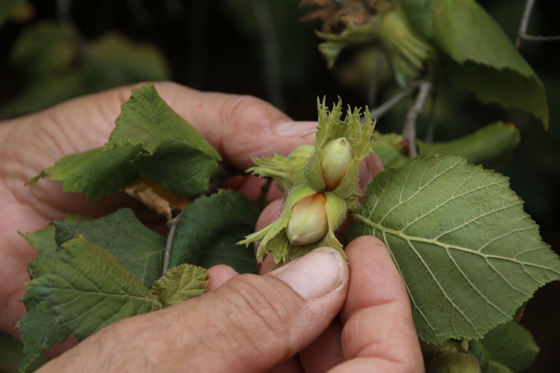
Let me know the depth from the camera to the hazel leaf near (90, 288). 140 millimeters
